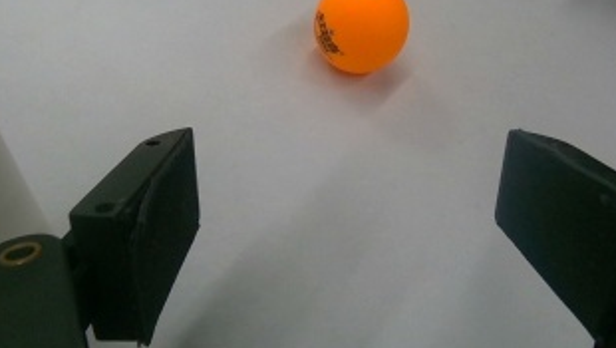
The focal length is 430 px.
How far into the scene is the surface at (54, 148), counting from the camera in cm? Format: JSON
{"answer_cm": 14.8}
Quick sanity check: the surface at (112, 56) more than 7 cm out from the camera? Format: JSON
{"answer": true}
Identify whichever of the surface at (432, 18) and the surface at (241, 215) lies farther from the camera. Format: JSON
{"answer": "surface at (432, 18)"}
